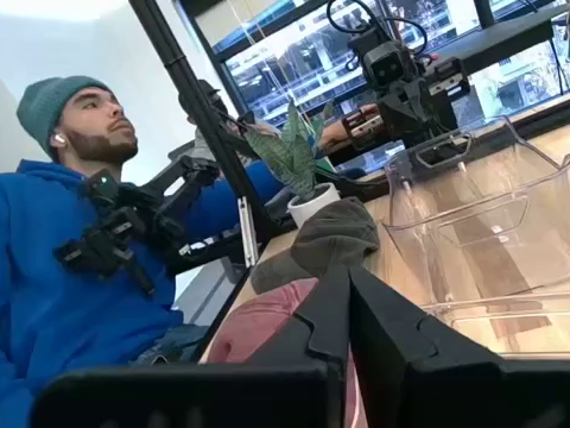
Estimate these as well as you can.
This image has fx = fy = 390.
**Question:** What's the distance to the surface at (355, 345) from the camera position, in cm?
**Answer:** Depth: 8.8 cm.

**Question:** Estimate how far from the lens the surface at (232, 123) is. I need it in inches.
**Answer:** Approximately 31.2 in.

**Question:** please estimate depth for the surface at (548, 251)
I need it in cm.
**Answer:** 32.1 cm from the camera.

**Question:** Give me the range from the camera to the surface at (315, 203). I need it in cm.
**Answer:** 67.2 cm from the camera.

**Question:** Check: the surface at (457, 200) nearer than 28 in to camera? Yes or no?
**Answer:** Yes.

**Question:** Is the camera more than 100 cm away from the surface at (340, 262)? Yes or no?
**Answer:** No.

